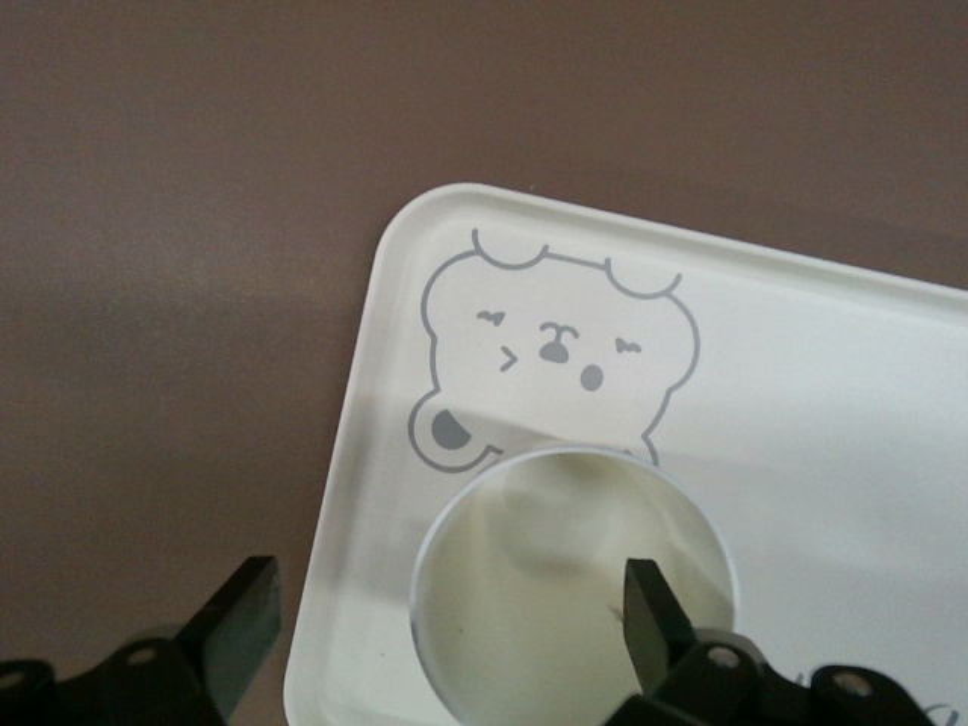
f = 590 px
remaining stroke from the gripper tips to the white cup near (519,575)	4.0 cm
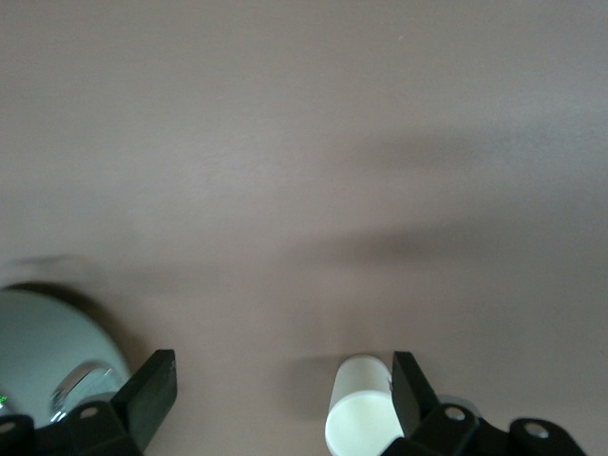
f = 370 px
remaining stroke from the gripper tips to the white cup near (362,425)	14.4 cm
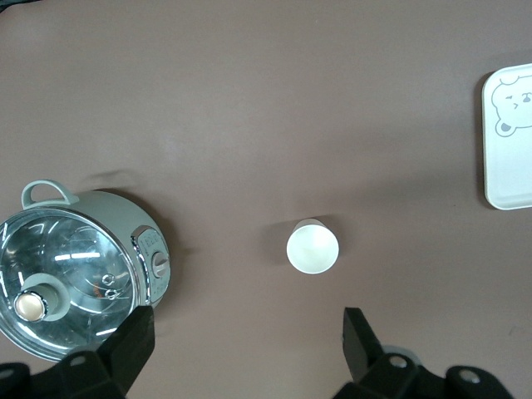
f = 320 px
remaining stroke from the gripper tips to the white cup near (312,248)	31.4 cm
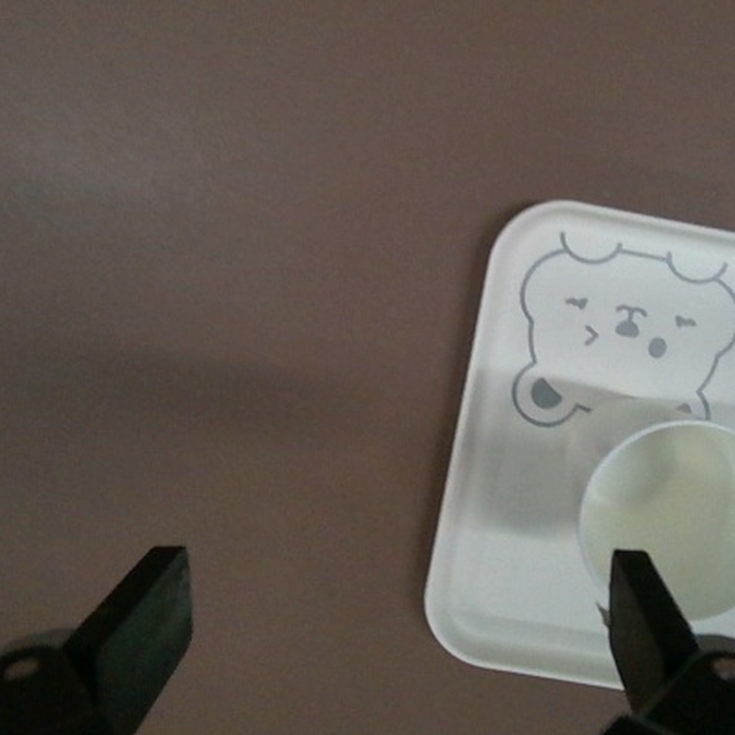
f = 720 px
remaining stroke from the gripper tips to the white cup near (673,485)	16.4 cm
